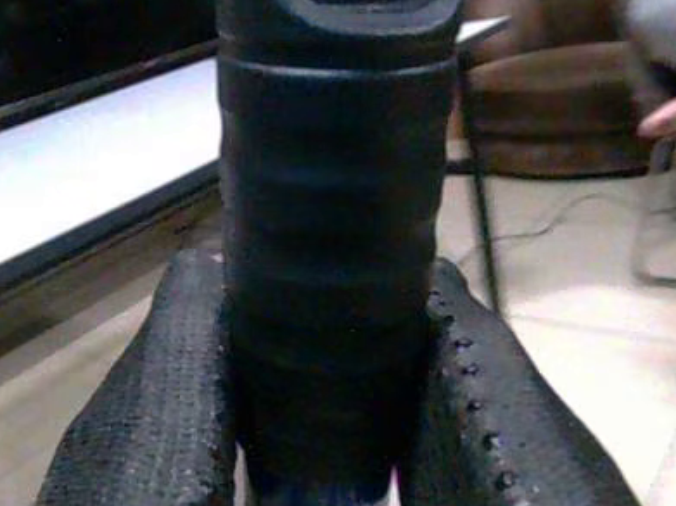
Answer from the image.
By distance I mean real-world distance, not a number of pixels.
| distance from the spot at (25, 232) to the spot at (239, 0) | 0.530 metres |
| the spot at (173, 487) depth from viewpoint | 0.057 metres |
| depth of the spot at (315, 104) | 0.061 metres |
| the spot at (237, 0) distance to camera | 0.060 metres |
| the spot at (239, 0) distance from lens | 0.060 metres |
